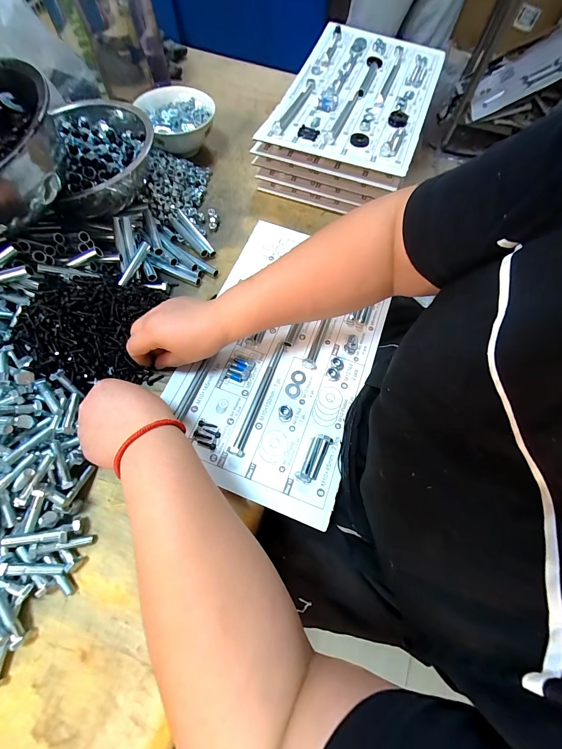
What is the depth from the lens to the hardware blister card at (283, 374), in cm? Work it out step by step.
Edges: (305, 234), (205, 468)
True span parallel to the image plane ≈ 34.5 cm
Apparent span = sqrt((305 - 205)^2 + (468 - 234)^2) = 254 px
Focal length ≈ 290 px
Distance from the camera = focal length * true span / apparent span = 290 * 34.5 / 254 = 39.4 cm
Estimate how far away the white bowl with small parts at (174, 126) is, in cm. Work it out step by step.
Edges: (134, 105), (215, 105)
True span parallel to the image plane ≈ 14.9 cm
Apparent span = 215 - 134 = 81 px
Distance from the camera = focal length * true span / apparent span = 290 * 14.9 / 81 = 53.3 cm
